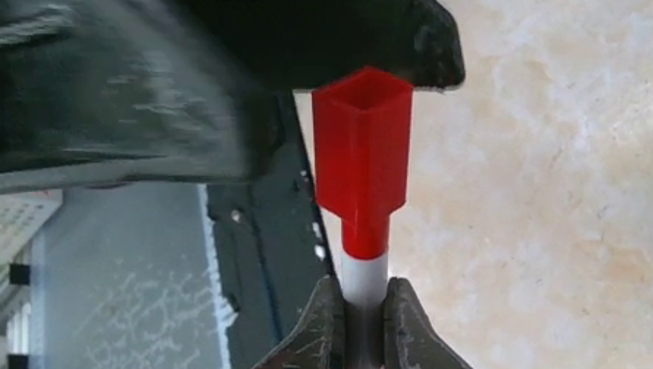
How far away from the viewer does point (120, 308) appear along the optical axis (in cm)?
62.6

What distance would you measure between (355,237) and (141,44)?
0.051 meters

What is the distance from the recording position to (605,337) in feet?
0.898

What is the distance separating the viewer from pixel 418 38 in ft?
0.369

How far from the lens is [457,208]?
0.354 metres

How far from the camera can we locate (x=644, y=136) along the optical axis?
10.98 inches

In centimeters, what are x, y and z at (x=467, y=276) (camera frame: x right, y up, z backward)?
(7.8, -5.0, -33.8)

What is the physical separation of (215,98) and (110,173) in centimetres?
3.0

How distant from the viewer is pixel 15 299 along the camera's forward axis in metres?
0.847

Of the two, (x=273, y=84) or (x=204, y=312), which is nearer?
(x=273, y=84)

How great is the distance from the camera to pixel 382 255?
11.8cm

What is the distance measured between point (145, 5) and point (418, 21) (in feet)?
0.162

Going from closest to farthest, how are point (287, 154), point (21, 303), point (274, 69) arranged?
point (274, 69)
point (287, 154)
point (21, 303)

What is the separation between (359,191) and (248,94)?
33mm

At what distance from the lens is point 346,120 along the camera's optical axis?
9.9 cm

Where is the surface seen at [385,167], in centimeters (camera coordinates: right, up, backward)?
(1.0, 0.3, -10.4)

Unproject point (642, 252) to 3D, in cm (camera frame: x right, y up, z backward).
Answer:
(14.1, -3.0, -26.9)

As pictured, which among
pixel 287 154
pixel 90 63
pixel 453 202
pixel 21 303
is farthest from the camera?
pixel 21 303

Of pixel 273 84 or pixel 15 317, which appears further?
pixel 15 317

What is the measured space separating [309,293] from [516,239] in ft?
0.533

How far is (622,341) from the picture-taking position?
26.7 cm

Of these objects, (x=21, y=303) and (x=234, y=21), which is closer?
(x=234, y=21)

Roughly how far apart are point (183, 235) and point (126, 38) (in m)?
0.500
